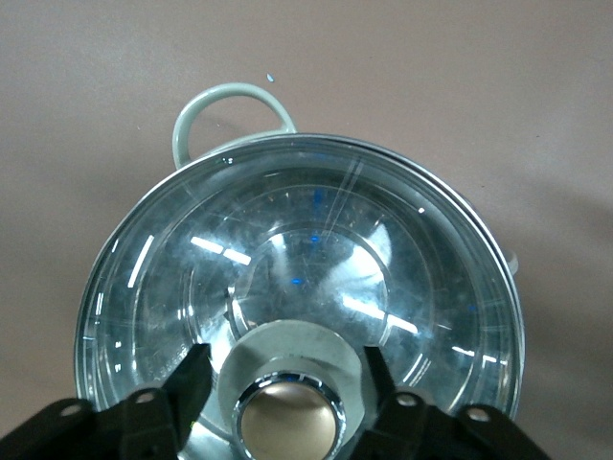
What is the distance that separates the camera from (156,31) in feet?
1.04

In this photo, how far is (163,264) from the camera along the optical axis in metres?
0.23

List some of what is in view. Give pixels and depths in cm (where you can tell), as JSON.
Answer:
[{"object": "lid", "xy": [307, 239], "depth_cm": 30.3}, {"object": "tan knob", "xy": [293, 416], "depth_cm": 14.7}, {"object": "pale loop handle", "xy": [231, 89]}]

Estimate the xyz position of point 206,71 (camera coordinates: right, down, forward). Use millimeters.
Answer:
(-89, -141, 319)

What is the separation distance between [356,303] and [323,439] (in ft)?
0.56

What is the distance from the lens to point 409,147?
0.32 meters

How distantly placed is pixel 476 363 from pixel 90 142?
1.162 feet

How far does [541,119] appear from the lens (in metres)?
0.32

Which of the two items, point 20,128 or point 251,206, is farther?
point 20,128

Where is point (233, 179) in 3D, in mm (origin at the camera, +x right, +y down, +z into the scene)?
(-44, -32, 215)

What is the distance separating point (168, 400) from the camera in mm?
113

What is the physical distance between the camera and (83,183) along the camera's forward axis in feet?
1.09

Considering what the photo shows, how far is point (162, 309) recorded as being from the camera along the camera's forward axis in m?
0.24

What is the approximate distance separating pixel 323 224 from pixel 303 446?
6.92 inches

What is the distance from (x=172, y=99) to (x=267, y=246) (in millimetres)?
156

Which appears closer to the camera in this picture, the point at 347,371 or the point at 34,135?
the point at 347,371

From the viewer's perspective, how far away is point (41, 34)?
0.32 m
